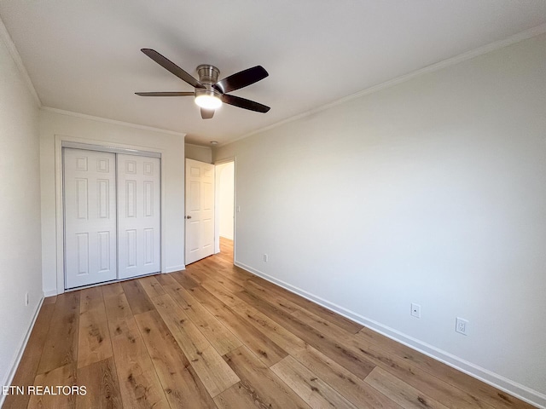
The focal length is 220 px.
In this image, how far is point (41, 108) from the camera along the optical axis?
8.74ft

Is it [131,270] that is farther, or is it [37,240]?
[131,270]

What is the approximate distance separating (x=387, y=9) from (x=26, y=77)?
116 inches

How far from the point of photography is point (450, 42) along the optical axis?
153 centimetres

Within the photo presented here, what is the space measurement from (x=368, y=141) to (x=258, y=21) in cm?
144

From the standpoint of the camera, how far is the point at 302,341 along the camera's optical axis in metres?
2.01

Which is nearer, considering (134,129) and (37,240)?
(37,240)

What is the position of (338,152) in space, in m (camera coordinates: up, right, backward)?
(0.58, 0.73, -2.47)

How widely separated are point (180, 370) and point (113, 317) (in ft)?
3.99

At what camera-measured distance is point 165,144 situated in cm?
358

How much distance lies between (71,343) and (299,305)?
7.28 ft

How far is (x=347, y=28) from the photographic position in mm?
1415

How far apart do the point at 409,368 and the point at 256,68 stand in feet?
8.05

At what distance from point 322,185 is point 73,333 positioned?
2910 millimetres

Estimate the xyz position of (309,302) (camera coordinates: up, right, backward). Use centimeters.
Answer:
(-123, 46, -277)

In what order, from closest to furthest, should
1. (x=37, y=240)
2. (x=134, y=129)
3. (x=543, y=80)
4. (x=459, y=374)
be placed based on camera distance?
(x=543, y=80)
(x=459, y=374)
(x=37, y=240)
(x=134, y=129)

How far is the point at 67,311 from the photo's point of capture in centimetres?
245

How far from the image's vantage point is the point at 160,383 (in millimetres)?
1533

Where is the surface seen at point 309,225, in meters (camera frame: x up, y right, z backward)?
(-0.27, 0.46, -2.82)

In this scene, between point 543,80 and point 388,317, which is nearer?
point 543,80

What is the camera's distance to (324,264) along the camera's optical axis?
2.64 metres

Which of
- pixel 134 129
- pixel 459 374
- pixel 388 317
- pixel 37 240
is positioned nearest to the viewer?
pixel 459 374

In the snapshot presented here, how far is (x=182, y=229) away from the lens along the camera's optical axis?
3842 mm
